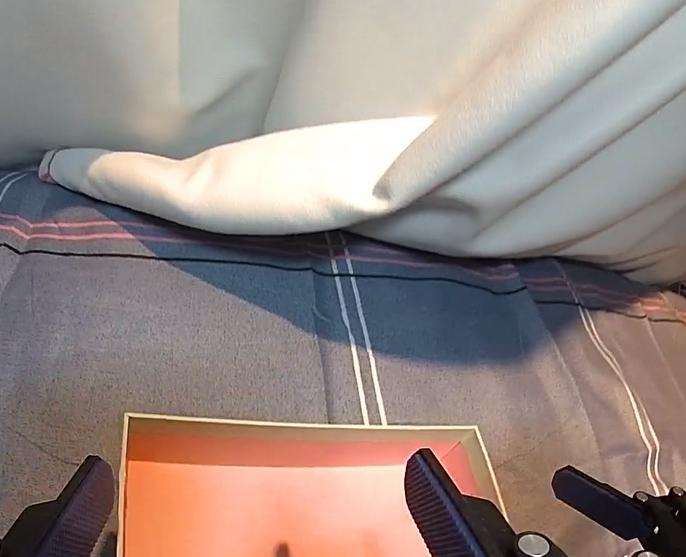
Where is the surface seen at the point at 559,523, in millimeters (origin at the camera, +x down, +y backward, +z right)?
(168, -265, 168)

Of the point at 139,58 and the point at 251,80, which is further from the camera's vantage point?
the point at 251,80

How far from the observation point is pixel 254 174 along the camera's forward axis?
0.885 feet

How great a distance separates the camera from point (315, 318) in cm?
33.2

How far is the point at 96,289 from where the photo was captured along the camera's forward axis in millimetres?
282

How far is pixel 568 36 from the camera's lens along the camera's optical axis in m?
0.16

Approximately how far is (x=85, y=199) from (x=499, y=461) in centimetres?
39.8

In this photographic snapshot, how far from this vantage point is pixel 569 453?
1.032ft

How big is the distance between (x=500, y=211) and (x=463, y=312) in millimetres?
114

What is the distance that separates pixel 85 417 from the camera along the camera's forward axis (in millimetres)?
213

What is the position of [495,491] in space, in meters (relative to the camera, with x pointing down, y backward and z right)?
(0.116, -0.224, 0.092)

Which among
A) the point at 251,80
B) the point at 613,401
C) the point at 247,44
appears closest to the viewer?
the point at 247,44

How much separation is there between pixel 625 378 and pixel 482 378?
0.22 m

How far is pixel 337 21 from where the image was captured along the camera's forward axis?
253 mm

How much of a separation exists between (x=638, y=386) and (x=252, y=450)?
437 mm

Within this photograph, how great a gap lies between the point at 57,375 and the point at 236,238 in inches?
7.18

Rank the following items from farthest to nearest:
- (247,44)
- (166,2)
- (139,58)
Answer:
1. (247,44)
2. (139,58)
3. (166,2)

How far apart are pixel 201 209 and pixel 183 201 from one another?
0.01 m

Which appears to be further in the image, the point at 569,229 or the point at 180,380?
the point at 569,229

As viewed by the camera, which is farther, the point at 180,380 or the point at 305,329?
the point at 305,329

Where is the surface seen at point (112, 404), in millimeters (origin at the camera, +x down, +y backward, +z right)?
(71, -225, -131)

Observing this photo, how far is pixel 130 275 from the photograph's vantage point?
300 millimetres

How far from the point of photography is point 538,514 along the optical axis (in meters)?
0.27
